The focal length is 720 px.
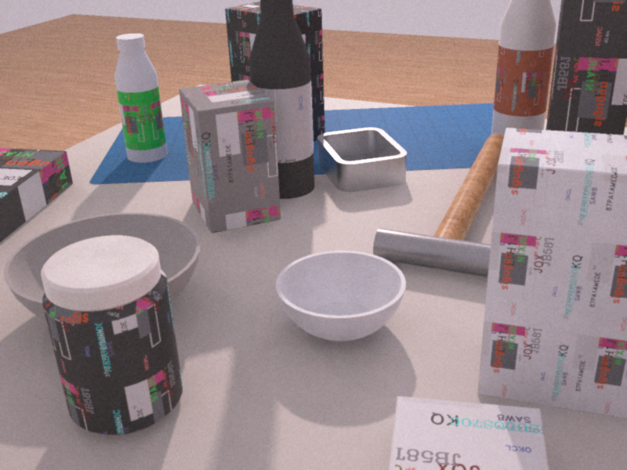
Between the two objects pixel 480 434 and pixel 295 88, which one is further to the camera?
pixel 295 88

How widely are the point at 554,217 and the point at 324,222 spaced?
1.056 feet

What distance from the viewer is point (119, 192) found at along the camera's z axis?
0.775m

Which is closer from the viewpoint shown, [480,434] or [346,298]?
[480,434]

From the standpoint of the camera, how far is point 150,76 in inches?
31.99

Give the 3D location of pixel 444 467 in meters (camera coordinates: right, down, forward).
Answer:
(0.068, 0.120, 0.374)

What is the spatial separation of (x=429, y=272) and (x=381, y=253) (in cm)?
4.3

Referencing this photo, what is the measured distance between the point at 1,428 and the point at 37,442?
0.030 metres

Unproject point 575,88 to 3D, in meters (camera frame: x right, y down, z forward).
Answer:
(0.264, -0.147, 0.729)

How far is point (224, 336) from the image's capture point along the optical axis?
0.532 metres

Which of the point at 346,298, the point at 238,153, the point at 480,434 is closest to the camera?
the point at 480,434

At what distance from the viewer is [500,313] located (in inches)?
17.06

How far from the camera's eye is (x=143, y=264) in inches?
16.35

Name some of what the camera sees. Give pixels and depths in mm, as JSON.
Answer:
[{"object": "hammer", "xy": [451, 227], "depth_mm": 619}, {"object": "tray", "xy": [360, 150], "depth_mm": 840}, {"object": "box", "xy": [231, 154], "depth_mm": 654}, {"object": "jar", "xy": [112, 334], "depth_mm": 404}]

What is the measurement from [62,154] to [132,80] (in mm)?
113

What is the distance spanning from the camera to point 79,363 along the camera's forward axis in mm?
413

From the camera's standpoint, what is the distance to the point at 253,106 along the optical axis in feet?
2.108

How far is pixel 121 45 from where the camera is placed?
798mm
